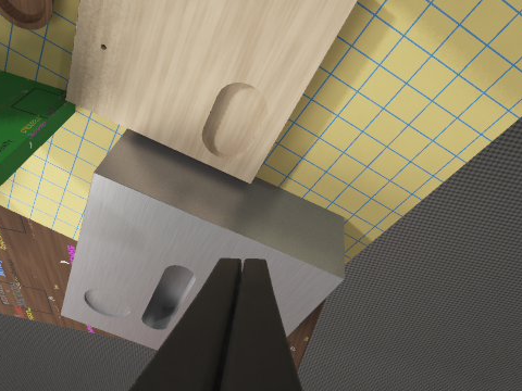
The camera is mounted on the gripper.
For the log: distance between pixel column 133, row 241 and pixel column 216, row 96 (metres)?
about 0.139 meters
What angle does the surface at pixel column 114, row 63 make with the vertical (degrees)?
about 90°
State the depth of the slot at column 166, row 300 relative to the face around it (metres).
about 0.027 meters
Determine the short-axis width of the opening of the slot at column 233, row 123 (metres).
about 0.040 meters
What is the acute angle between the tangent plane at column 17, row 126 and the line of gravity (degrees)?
about 0°
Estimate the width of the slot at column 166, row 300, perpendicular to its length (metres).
about 0.028 meters
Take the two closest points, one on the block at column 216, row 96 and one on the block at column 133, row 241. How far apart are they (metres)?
about 0.006 meters
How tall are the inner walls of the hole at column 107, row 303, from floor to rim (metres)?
about 0.003 meters
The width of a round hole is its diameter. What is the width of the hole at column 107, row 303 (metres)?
about 0.047 meters
